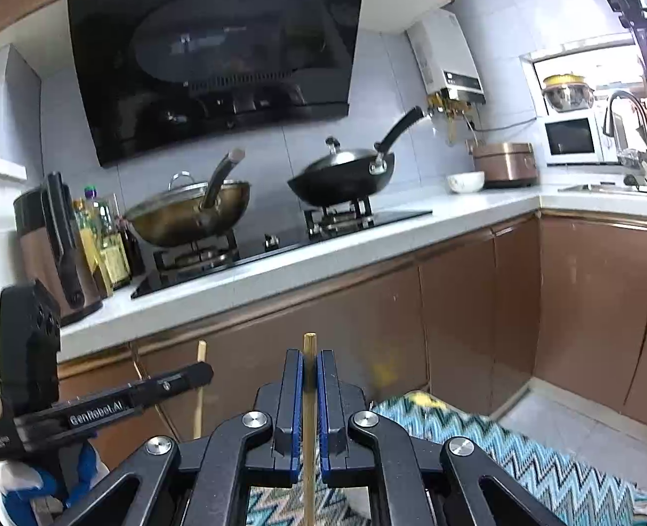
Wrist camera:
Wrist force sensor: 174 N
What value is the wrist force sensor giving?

The wrist force sensor reads 174 N.

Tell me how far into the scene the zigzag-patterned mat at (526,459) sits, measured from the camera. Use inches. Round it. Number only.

13

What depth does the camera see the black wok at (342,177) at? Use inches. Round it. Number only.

30

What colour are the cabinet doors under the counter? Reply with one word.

Brown

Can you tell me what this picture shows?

A robot gripper holds a thin wooden stick upright in a kitchen with brown cabinets, a pale countertop and two lidded pans on a gas stove.

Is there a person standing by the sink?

No, nobody is there.

